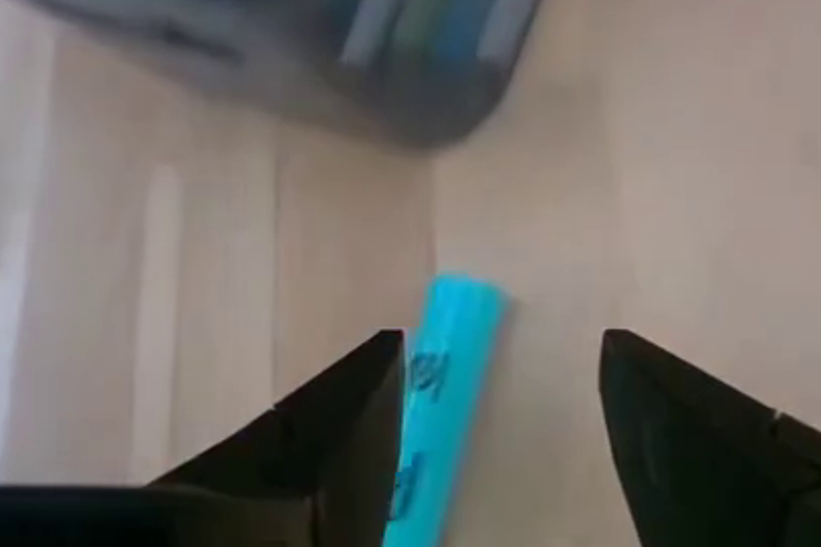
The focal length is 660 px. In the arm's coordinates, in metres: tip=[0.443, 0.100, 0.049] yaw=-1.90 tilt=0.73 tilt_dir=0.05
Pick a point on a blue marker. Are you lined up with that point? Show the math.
Blue marker: at (454, 342)
Spot straight below the gripper: (556, 385)
Error right in the picture ≈ -0.019 m
Error up in the picture ≈ 0.009 m
Picture right, in the arm's axes = (cos(yaw), sin(yaw)) = (cos(-1.90), sin(-1.90)) = (-0.323, -0.946)
Picture up, in the arm's axes = (-sin(yaw), cos(yaw)) = (0.946, -0.323)
Move = error right × picture right + error up × picture up = -0.019 × (-0.323, -0.946) + 0.009 × (0.946, -0.323) = (0.015, 0.015) m
Goal = tip + move = (0.443, 0.100) + (0.015, 0.015) = (0.458, 0.115) m
Length of the move = √(0.015² + 0.015²) = 0.021 m
Lined up (within 0.02 m)? 0.021 ≥ 0.02, so no
